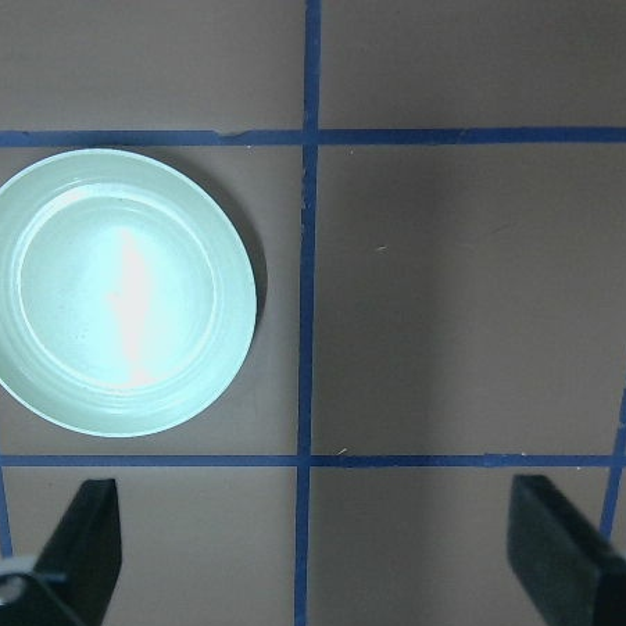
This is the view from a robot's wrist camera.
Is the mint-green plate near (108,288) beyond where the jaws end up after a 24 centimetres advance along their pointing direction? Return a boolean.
true
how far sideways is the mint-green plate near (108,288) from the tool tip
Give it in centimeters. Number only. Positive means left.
+12.8
